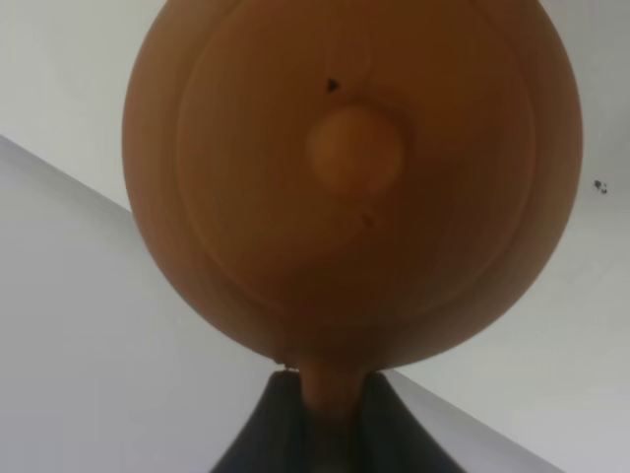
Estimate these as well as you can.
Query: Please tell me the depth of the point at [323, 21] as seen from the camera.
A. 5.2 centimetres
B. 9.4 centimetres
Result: B. 9.4 centimetres
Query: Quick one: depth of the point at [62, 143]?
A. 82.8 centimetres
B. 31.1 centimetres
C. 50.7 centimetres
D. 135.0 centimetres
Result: B. 31.1 centimetres
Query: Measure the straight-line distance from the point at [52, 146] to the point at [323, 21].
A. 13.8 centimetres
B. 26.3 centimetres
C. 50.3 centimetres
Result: B. 26.3 centimetres
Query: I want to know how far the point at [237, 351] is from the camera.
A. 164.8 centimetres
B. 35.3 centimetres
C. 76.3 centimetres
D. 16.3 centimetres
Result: B. 35.3 centimetres
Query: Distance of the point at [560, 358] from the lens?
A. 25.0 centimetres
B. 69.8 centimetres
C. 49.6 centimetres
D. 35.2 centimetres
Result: A. 25.0 centimetres
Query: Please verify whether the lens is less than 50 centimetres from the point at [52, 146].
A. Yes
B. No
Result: A. Yes
